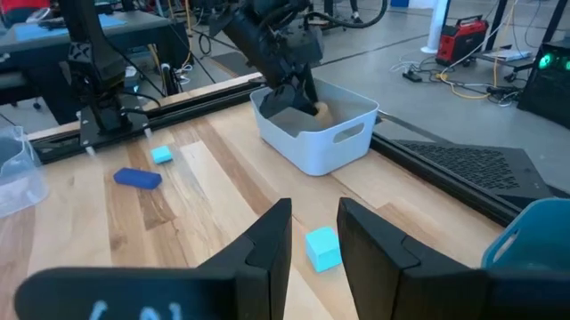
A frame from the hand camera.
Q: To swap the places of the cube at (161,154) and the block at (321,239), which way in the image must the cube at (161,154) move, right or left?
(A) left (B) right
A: (B)
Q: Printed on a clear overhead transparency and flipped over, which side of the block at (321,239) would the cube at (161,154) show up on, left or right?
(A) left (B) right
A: (B)
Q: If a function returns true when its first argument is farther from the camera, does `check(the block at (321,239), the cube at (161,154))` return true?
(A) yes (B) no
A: (B)
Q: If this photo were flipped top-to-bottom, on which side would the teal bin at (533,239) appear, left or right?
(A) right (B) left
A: (A)
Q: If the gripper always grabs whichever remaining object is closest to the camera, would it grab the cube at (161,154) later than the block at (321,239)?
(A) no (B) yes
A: (B)
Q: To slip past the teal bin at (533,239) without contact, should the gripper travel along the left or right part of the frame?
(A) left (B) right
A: (A)
